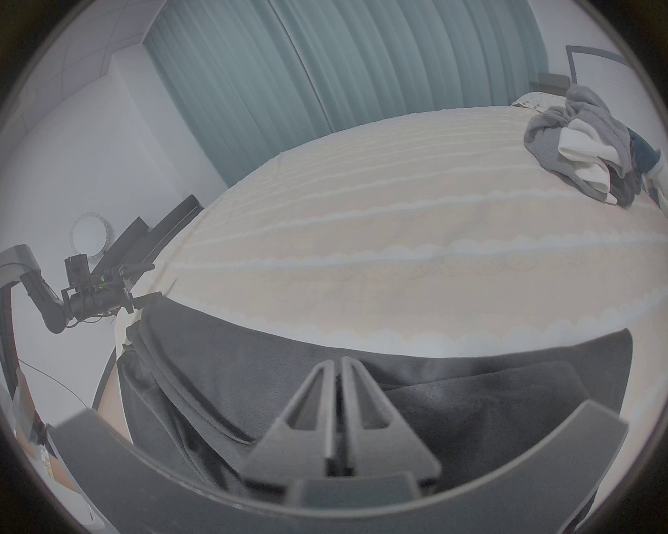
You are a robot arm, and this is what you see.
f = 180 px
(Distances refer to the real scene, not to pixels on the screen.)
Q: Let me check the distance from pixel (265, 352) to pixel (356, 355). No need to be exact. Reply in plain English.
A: Going straight from pixel (265, 352) to pixel (356, 355) covers 72 millimeters.
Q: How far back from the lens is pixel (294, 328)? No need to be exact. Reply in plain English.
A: From the viewpoint of this photo, pixel (294, 328) is 139 millimeters away.
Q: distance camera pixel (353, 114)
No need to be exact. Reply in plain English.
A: Along the camera's viewing axis, pixel (353, 114) is 1092 millimeters out.
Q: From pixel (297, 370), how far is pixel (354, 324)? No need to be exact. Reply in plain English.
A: A string stretched from pixel (297, 370) to pixel (354, 324) would measure 51 millimeters.
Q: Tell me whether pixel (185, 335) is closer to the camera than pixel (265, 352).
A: no
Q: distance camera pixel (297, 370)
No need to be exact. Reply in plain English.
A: Looking through the camera, pixel (297, 370) is about 111 millimeters away.
